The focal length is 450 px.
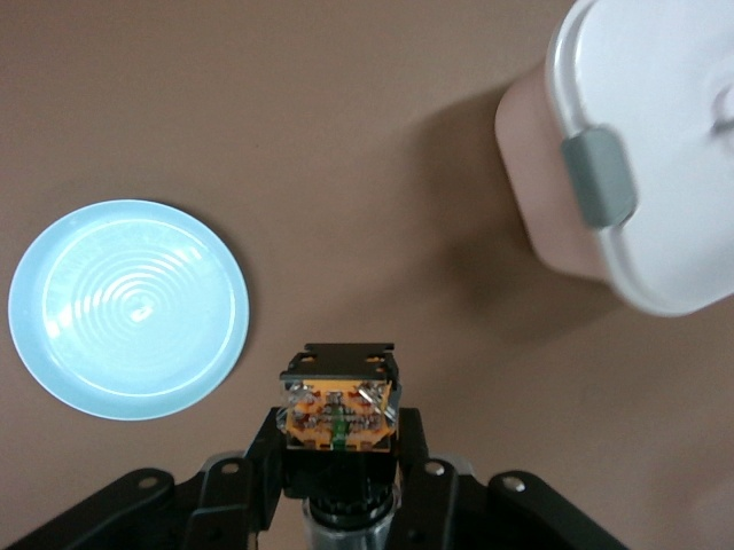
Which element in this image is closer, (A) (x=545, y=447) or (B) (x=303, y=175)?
(B) (x=303, y=175)

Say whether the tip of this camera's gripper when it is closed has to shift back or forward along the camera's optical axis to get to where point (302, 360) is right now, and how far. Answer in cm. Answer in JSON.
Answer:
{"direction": "back", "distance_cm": 2.4}

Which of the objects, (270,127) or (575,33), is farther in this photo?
(270,127)

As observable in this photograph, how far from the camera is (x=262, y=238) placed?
40.1 centimetres

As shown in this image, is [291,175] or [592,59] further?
[291,175]

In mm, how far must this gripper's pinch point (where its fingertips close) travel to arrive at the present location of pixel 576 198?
238

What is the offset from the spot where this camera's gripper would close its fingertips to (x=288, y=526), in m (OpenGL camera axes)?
(-0.069, -0.176, -0.261)

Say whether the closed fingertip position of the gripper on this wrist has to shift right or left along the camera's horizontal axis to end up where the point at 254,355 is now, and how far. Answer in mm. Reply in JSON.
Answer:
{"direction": "left", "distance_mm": 96}

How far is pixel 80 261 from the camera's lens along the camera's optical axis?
0.367m

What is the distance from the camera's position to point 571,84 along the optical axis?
0.284 m

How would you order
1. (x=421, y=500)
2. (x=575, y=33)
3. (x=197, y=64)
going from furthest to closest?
(x=197, y=64), (x=575, y=33), (x=421, y=500)

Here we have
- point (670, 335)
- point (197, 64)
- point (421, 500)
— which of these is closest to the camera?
point (421, 500)

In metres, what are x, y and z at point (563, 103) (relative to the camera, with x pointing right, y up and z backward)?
(0.127, 0.116, -0.289)

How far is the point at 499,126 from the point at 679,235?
0.179 m

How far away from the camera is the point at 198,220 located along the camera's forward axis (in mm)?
370

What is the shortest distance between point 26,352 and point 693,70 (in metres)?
0.538

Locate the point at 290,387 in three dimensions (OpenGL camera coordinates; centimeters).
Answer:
(-2.3, -3.1, -12.9)

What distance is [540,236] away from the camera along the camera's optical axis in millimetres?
413

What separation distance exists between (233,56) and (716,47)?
0.366 metres

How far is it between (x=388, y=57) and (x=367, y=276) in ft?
0.670

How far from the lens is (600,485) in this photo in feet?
1.615

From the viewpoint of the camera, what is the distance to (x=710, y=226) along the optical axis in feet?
1.022

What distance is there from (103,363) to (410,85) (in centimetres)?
37.0

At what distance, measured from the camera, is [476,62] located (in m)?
0.426

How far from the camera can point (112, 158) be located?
1.221 feet

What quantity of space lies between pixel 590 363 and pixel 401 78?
1.161 feet

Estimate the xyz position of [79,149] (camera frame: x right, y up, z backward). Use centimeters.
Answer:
(-24.2, 10.9, -36.7)
